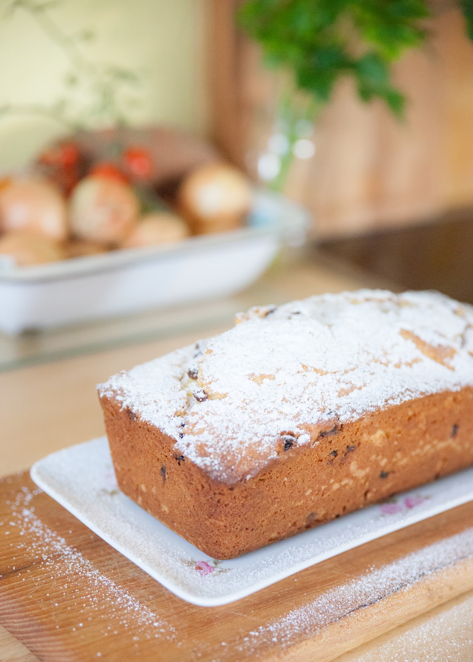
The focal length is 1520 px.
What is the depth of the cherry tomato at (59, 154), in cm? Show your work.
Edges: (37, 158), (81, 158)
Actual span ≈ 4.7 cm
Span in the image = 81 - 37 = 44 px
Depth = focal length * actual span / span in the image = 1520 * 4.7 / 44 = 162.4 cm
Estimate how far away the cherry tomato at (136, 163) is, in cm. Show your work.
Edges: (139, 147), (139, 180)
Actual span ≈ 3.5 cm
Span in the image = 180 - 147 = 33 px
Depth = focal length * actual span / span in the image = 1520 * 3.5 / 33 = 161.2 cm
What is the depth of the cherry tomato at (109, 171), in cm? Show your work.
Edges: (89, 171), (130, 181)
Actual span ≈ 4.5 cm
Span in the image = sqrt((130 - 89)^2 + (181 - 171)^2) = 42 px
Depth = focal length * actual span / span in the image = 1520 * 4.5 / 42 = 162.9 cm
